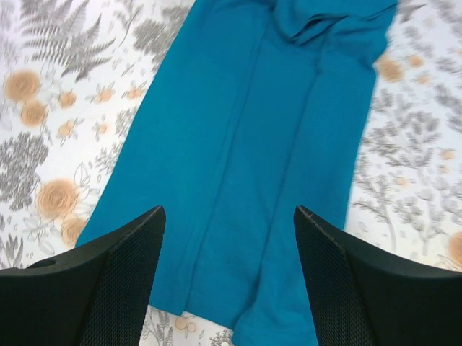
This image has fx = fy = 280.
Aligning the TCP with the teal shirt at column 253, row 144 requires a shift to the right.
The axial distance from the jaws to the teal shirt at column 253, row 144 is 0.147 m.
